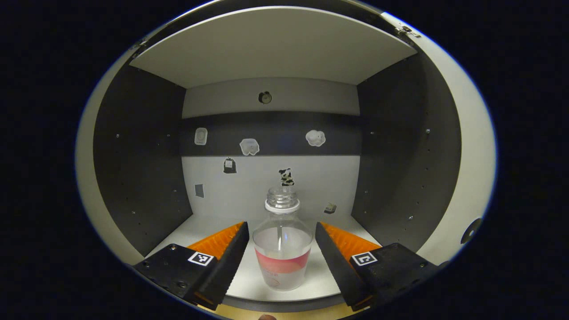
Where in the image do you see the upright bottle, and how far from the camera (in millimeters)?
(282,249), 103 millimeters

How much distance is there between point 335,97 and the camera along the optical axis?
0.29m

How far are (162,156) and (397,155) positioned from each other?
477 millimetres

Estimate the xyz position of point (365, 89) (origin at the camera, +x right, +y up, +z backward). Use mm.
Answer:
(196, 201, -260)

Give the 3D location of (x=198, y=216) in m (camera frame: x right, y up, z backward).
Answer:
(-0.254, -0.182, -0.338)

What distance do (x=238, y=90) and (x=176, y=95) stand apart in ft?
0.58

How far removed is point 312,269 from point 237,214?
24.7 centimetres

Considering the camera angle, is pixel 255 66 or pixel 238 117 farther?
pixel 238 117

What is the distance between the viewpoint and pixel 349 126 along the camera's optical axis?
0.30 meters

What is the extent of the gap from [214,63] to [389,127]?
0.38 meters

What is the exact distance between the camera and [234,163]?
1.038ft

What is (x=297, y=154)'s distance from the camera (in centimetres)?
31.2

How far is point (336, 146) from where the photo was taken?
30.8 centimetres

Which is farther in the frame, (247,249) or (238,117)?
(238,117)

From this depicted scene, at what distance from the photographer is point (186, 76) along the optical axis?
0.21 metres

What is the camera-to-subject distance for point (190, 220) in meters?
0.31

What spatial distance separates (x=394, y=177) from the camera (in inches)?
7.78

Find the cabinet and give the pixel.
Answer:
[142, 146]
